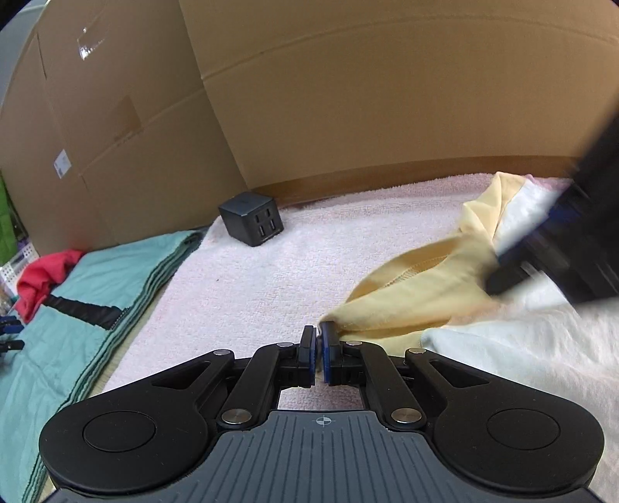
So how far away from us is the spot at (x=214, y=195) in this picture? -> 13.6 in, roughly.
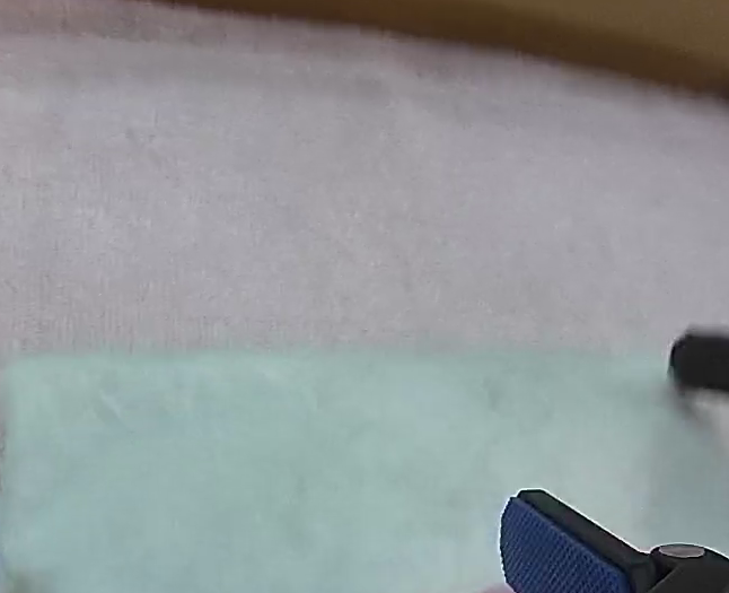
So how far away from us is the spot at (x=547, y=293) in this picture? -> 11.6 in, roughly.
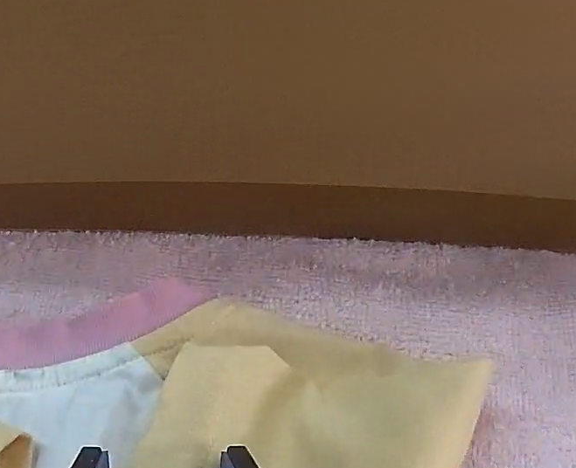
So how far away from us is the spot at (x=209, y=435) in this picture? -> 6.6 in, roughly.
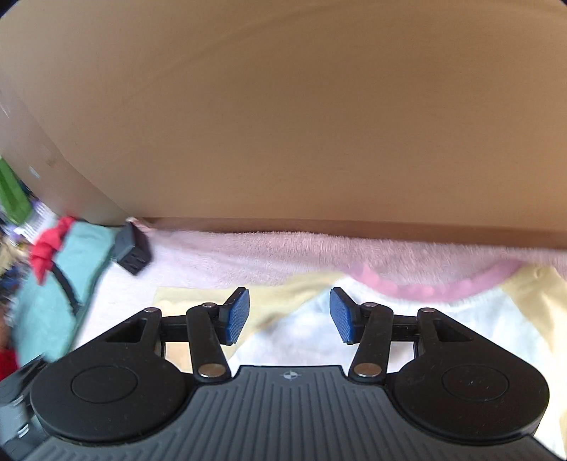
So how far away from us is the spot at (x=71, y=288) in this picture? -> 15.8 in, roughly.
